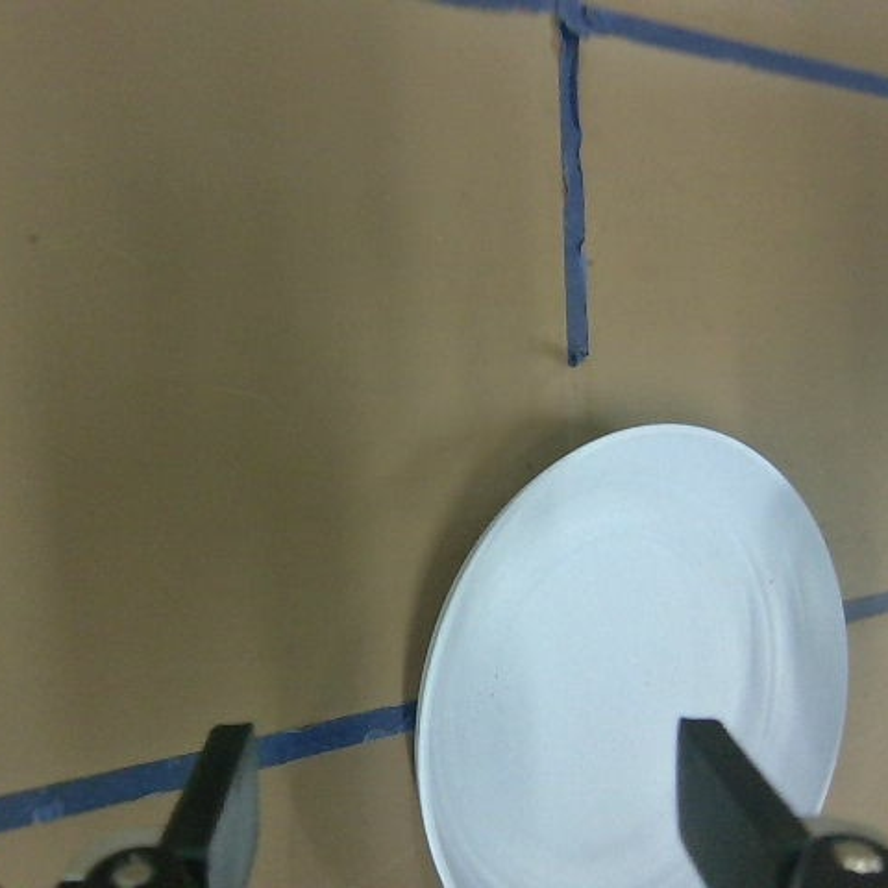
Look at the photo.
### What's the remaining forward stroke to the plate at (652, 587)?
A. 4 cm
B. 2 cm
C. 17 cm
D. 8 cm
C

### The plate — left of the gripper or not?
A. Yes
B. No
B

